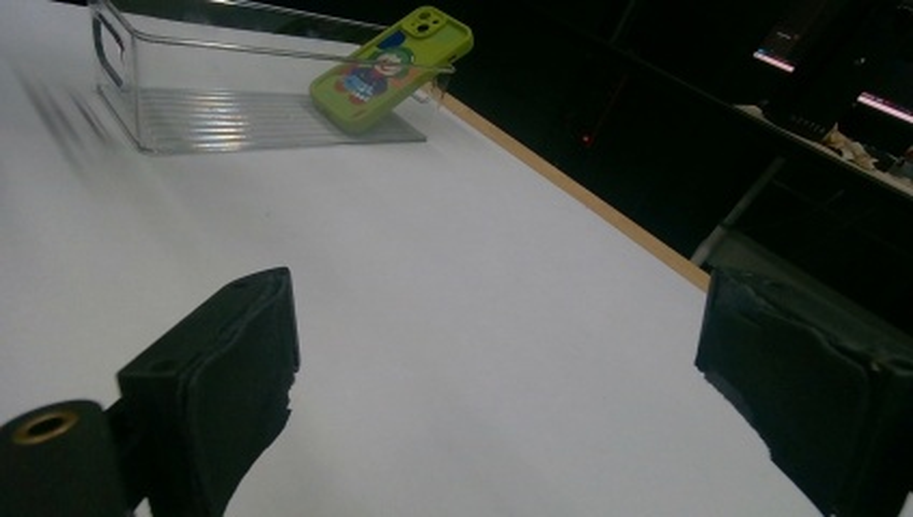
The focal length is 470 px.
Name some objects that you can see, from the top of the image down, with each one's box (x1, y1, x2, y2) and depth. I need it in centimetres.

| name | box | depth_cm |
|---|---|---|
| clear plastic bin | [90, 0, 454, 153] | 28.5 |
| computer monitor | [754, 0, 913, 140] | 98.1 |
| green phone case | [310, 6, 474, 134] | 39.2 |

